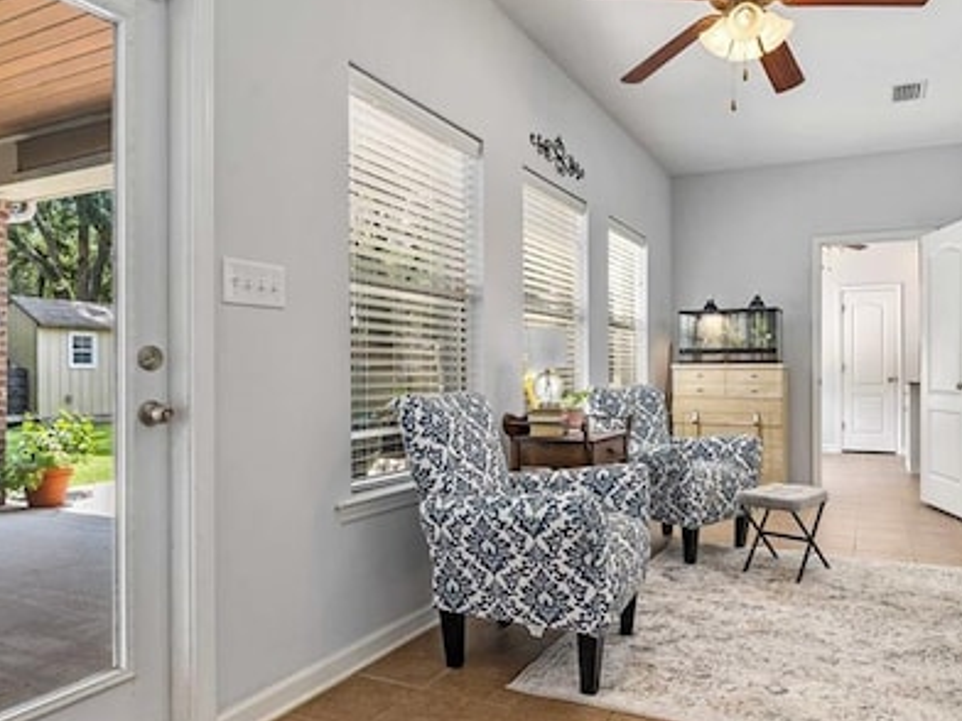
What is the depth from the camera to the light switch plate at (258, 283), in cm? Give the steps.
Edges: (222, 282), (286, 282)
Actual size parallel to the image plane ≈ 19.1 cm
Apparent size = 286 - 222 = 64 px
Focal length ≈ 720 px
Distance from the camera = focal length × actual size / apparent size = 720 × 19.1 / 64 = 214.9 cm
